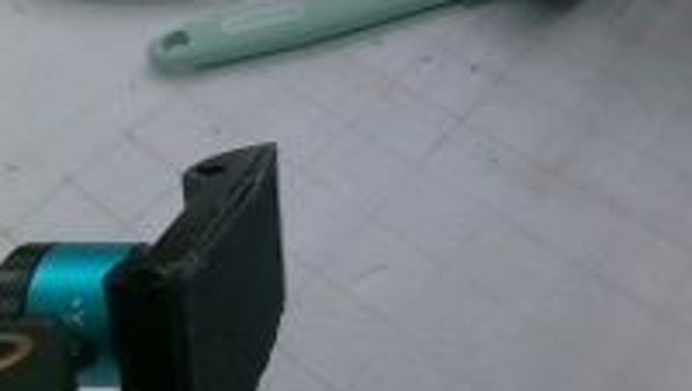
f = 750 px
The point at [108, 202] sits 20 centimetres from the camera.
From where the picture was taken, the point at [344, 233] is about 19 centimetres away.
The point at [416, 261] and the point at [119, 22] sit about 13 centimetres from each other.
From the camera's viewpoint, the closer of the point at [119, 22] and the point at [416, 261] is the point at [416, 261].
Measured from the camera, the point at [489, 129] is 20 centimetres away.
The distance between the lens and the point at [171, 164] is 21 centimetres.
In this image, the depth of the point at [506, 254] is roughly 18 centimetres.
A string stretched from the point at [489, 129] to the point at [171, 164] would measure 9 centimetres.
